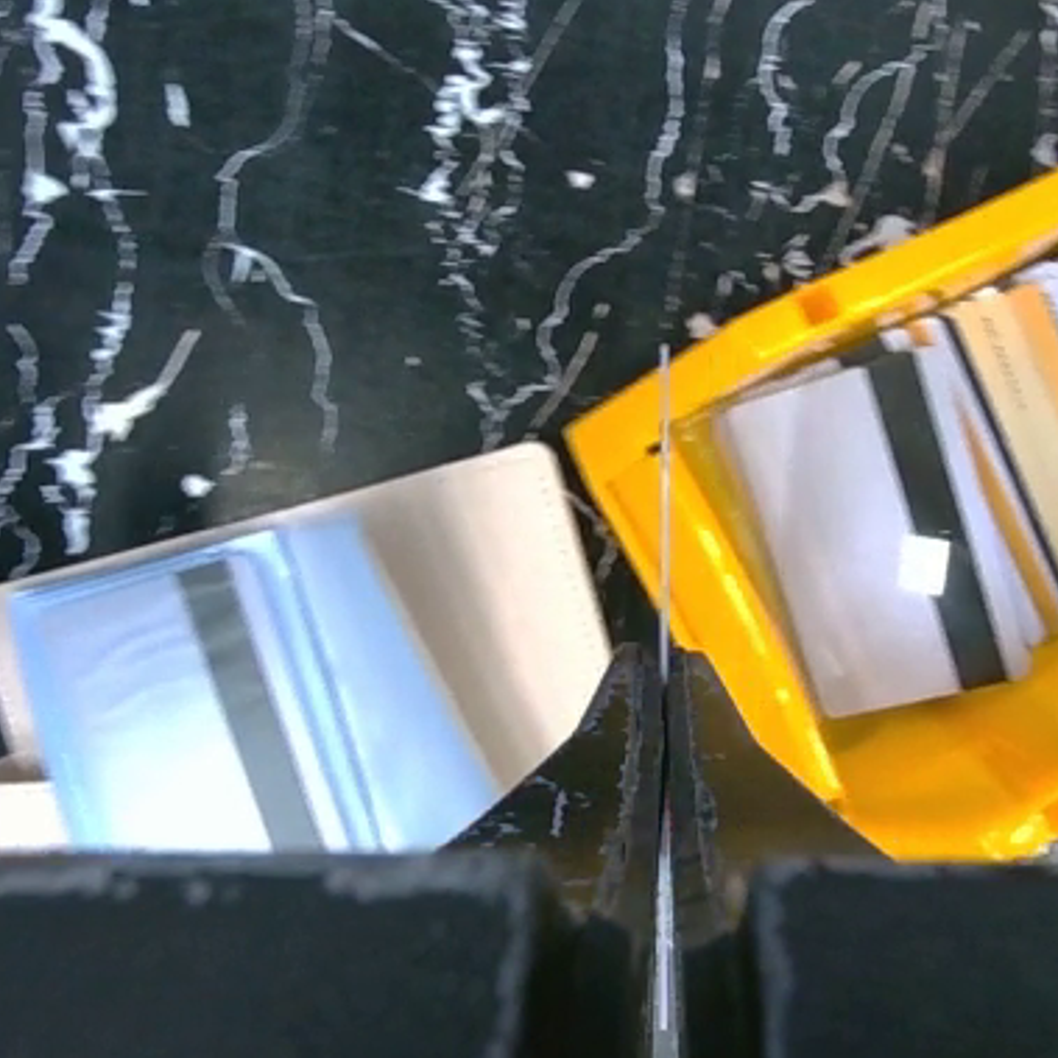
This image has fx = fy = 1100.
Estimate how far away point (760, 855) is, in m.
0.081
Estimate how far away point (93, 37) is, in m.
0.270
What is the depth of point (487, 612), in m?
0.260
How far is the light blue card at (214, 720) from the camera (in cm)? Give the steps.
Physical size ≈ 9.7 cm
Opposite edges: (46, 762), (431, 668)
Size in the image = √((431 - 46)² + (762 - 668)²) = 396 px
Depth = focal length · physical size / size in the image = 1100 · 9.7 / 396 = 26.9 cm
